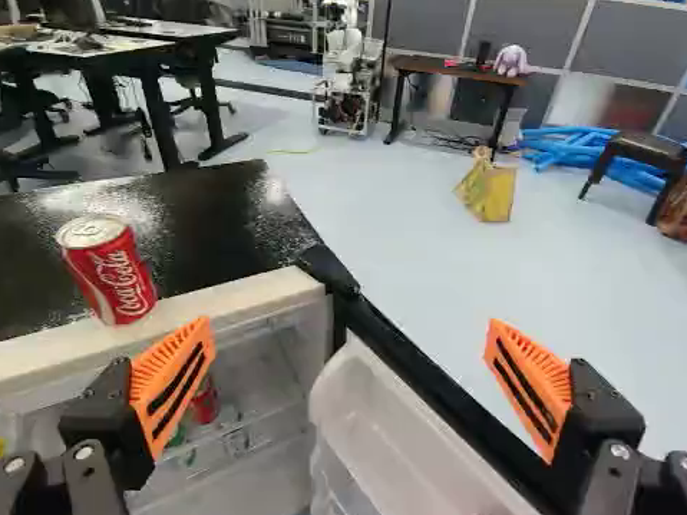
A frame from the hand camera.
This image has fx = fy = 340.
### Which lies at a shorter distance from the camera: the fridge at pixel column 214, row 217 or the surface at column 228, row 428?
the fridge at pixel column 214, row 217

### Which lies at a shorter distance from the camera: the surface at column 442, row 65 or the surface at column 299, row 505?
the surface at column 299, row 505

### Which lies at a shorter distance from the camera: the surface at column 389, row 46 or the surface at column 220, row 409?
the surface at column 220, row 409

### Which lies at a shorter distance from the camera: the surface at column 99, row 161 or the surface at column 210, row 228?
the surface at column 210, row 228

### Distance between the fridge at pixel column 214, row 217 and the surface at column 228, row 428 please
about 41.8 centimeters

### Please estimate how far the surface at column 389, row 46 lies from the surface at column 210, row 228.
about 326.7 centimeters

